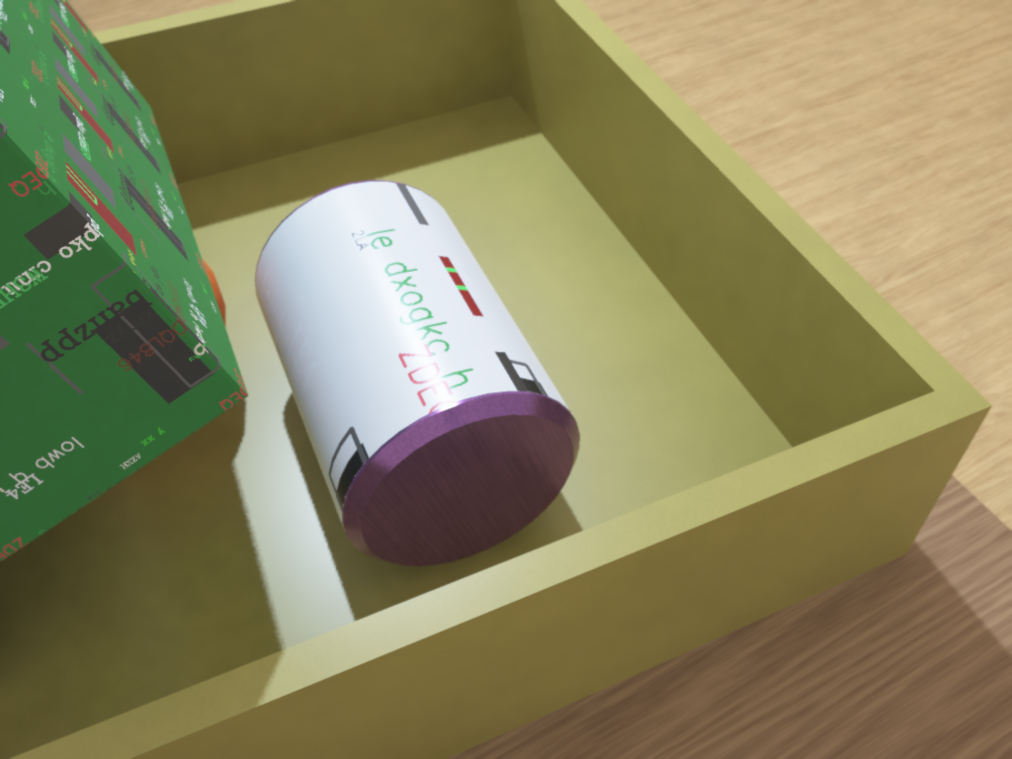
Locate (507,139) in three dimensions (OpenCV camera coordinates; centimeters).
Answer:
(0.1, -11.4, 44.9)

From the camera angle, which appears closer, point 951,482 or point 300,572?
point 300,572

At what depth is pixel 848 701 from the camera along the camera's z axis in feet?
0.89

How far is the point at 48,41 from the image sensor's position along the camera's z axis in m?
0.25

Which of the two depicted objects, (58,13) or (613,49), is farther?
(613,49)

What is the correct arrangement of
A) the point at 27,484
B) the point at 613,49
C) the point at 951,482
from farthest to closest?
the point at 613,49 → the point at 951,482 → the point at 27,484

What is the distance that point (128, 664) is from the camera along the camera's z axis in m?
0.28

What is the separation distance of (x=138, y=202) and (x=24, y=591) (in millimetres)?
147

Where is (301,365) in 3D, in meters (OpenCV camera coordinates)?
(-0.061, -0.004, 0.283)

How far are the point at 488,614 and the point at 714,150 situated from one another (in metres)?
0.18

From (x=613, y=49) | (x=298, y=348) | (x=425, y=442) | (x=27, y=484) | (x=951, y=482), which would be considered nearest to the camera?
(x=27, y=484)

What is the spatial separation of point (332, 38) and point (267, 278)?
0.16 metres

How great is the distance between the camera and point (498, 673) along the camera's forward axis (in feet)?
0.78

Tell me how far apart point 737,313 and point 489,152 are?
0.16m

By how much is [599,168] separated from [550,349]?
3.62 inches

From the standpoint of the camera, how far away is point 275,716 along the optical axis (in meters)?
0.20

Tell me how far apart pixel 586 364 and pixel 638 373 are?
0.02m

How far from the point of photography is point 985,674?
27.6 centimetres

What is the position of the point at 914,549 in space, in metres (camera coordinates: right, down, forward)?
(0.131, 0.055, 0.303)

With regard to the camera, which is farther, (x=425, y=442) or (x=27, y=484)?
(x=425, y=442)

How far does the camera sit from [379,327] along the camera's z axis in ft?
0.88

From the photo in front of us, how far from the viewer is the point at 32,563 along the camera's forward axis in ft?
1.00

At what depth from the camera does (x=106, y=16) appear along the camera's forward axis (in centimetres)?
203.5
